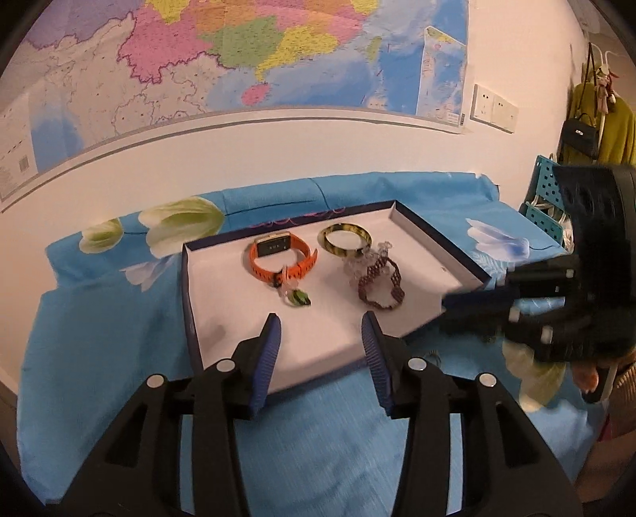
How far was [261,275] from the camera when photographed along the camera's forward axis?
239 millimetres

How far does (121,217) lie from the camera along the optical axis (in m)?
0.26

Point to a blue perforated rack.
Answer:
(543, 195)

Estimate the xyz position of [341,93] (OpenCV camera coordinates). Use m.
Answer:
(0.031, -0.235, 0.296)

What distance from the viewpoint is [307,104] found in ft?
0.95

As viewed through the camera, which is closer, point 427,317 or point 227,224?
point 427,317

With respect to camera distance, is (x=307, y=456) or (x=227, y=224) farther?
(x=227, y=224)

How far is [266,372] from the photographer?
87 mm

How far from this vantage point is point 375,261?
26.6 cm

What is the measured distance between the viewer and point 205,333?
19.0 centimetres

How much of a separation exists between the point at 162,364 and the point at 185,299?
63mm

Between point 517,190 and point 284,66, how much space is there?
2.964ft

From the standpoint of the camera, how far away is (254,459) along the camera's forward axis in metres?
0.12

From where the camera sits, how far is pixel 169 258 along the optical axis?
25.6 cm

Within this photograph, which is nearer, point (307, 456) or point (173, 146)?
point (307, 456)

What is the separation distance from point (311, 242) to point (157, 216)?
0.21m

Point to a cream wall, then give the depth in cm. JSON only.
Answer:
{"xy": [278, 155], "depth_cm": 32.3}

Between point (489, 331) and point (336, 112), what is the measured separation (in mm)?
332

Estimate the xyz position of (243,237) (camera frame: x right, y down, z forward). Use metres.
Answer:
(-0.088, -0.022, 0.270)

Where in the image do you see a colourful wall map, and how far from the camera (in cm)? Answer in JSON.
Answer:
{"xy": [247, 60], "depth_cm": 22.1}
